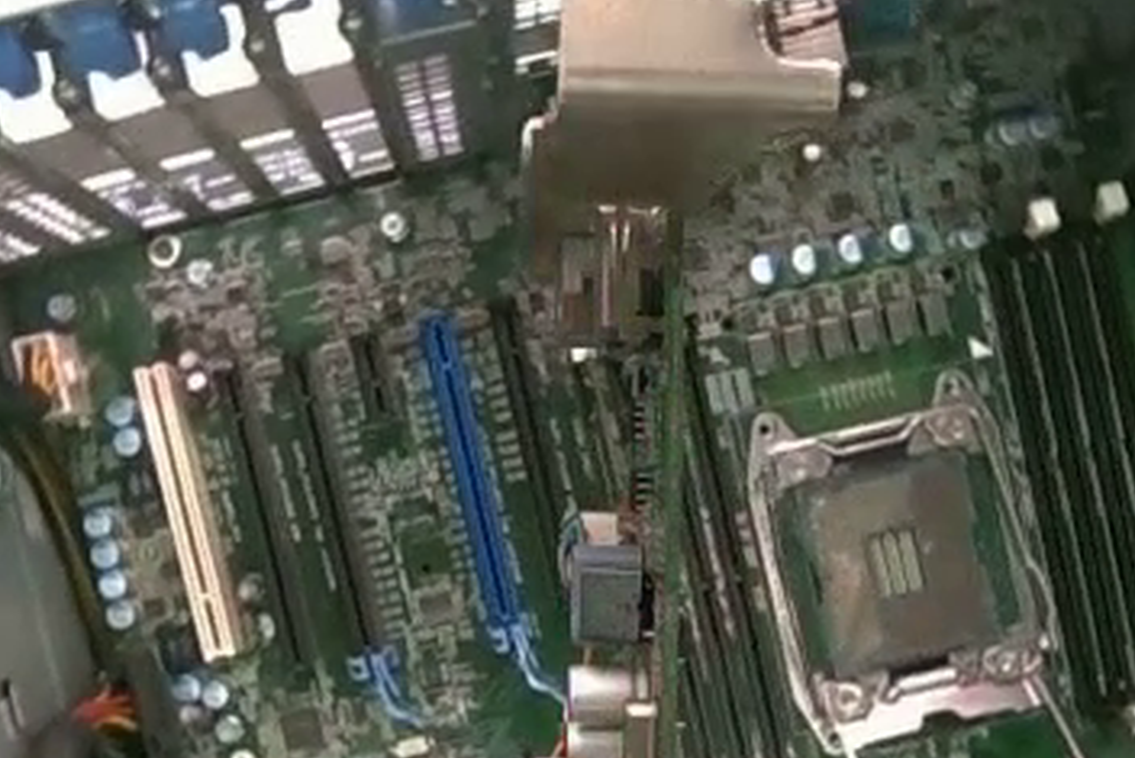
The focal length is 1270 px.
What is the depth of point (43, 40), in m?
0.256
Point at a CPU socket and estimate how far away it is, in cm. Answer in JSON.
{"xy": [904, 582], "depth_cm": 37.4}
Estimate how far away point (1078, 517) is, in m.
0.372
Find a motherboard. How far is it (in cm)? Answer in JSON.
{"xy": [330, 430], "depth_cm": 37.2}
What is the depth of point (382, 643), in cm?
37.1
